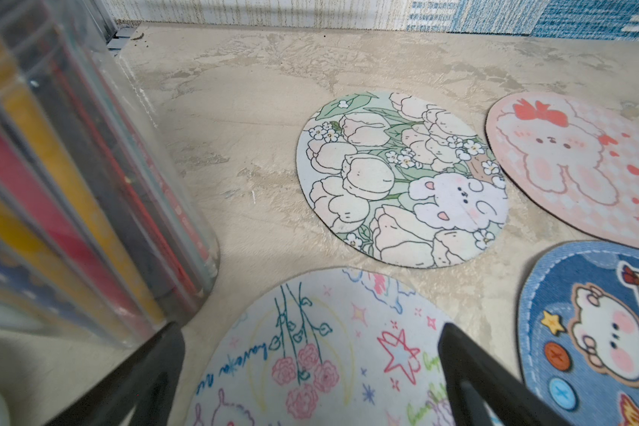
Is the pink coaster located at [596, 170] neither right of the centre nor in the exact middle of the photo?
No
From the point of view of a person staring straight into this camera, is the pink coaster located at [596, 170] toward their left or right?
Left
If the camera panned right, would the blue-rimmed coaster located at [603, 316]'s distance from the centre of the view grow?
No
